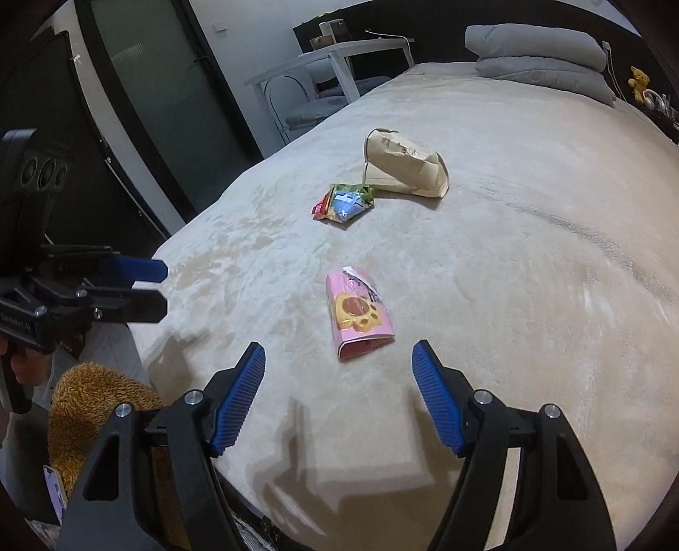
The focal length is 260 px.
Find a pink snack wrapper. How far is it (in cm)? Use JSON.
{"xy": [359, 318], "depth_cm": 17.0}
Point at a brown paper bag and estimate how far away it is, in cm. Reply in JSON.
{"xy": [399, 165], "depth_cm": 23.6}
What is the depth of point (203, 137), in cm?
123.6
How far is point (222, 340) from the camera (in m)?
0.222
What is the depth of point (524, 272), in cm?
16.6
